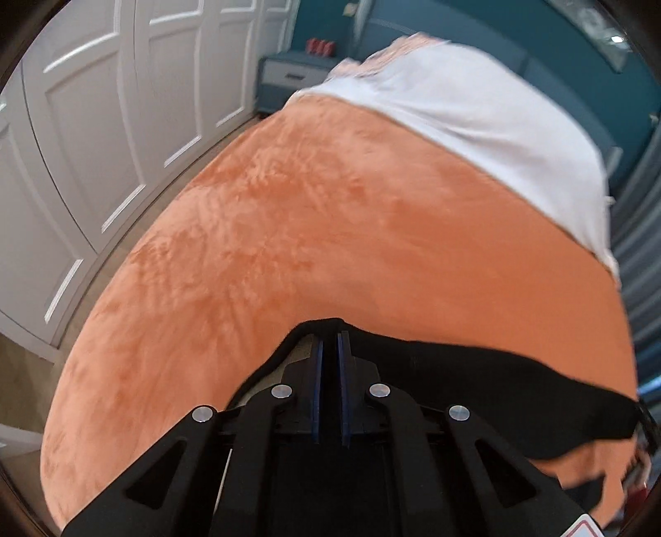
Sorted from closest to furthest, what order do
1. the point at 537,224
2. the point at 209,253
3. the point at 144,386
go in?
the point at 144,386 → the point at 209,253 → the point at 537,224

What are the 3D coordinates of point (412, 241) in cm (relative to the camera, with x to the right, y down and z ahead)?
(12.8, -5.5, 39.5)

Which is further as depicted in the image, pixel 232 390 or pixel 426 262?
pixel 426 262

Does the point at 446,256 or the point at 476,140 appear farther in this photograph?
the point at 476,140

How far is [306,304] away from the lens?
0.298 m

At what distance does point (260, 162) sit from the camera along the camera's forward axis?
0.415 m

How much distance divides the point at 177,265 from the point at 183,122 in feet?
3.491

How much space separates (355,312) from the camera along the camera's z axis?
0.309 metres

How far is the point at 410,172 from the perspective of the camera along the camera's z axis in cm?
50.8

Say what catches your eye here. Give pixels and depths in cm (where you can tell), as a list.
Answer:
- black pants [496,393]
- nightstand [289,79]: 117.8 cm
- orange blanket [331,207]: 39.2 cm
- white sheet [475,124]: 63.6 cm

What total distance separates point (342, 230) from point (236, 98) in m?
1.380

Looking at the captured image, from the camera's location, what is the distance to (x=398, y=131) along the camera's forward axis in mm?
624

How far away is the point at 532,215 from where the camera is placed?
61.3 cm

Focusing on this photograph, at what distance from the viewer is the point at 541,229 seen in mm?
587

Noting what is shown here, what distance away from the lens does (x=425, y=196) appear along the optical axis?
1.559ft

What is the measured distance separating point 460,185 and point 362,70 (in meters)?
0.756

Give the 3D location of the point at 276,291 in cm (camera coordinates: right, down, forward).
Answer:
(-6.8, 1.9, 29.7)

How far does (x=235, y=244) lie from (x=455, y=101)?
0.840 m
